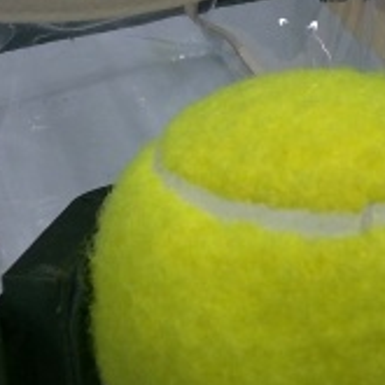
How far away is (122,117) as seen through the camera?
0.40 metres

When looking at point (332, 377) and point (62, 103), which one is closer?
point (332, 377)

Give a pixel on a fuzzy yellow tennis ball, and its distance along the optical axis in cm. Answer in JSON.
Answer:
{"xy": [320, 278], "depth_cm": 5.2}

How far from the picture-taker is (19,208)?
1.145 ft

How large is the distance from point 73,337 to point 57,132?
13.27 inches

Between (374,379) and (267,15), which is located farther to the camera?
(267,15)

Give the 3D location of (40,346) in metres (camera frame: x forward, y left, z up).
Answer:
(0.071, 0.020, -0.021)

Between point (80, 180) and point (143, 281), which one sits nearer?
point (143, 281)

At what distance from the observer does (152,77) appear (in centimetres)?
42.8

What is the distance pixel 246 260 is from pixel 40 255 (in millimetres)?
34

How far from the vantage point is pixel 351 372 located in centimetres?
5.1

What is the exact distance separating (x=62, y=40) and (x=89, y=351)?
0.42 meters

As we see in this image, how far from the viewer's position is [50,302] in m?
0.07

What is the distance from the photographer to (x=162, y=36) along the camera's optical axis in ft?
1.49

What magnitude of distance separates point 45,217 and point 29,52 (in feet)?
0.56

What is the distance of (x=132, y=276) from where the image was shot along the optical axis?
0.06 metres

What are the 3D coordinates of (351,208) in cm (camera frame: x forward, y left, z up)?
(5.5, -1.8, -0.2)

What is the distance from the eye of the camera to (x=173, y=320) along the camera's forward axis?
57 millimetres
